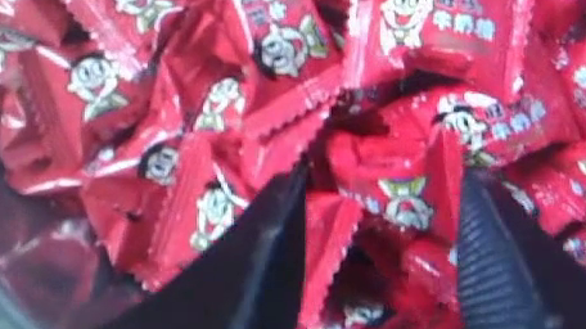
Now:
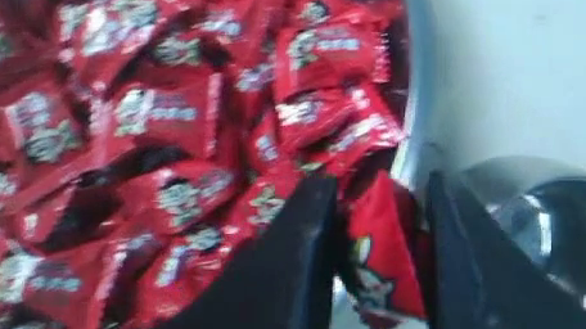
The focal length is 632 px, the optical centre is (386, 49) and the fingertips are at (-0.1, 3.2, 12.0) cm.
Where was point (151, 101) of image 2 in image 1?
[431, 1]
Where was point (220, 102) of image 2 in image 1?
[531, 15]
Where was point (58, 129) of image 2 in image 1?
[299, 29]
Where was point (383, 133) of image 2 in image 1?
out of view
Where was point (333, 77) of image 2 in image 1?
out of view
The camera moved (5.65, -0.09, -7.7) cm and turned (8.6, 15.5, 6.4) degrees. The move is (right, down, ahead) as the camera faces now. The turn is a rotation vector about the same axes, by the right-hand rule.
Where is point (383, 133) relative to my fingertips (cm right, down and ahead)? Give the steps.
In image 1: out of view, so can't triangulate
Depth ≈ 22.9 cm
Right of the camera = (x − centre x) × depth / focal length = (383 − 386) × 22.9 / 632 = -0.1 cm
Down from the camera = (y − centre y) × depth / focal length = (133 − 49) × 22.9 / 632 = 3.0 cm
From the fingertips = (right, down, depth) − fingertips = (-0.1, 3.0, 22.9) − (-0.1, 3.2, 12.0) = (0.0, -0.2, 10.9) cm
If I closed now, would that point be between the fingertips? no
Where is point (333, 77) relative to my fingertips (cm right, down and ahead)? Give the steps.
In image 1: out of view, so can't triangulate
Depth ≈ 23.5 cm
Right of the camera = (x − centre x) × depth / focal length = (333 − 386) × 23.5 / 632 = -2.0 cm
Down from the camera = (y − centre y) × depth / focal length = (77 − 49) × 23.5 / 632 = 1.0 cm
From the fingertips = (right, down, depth) − fingertips = (-2.0, 1.0, 23.5) − (-0.1, 3.2, 12.0) = (-1.9, -2.2, 11.5) cm
If I closed now, would that point be between the fingertips? no
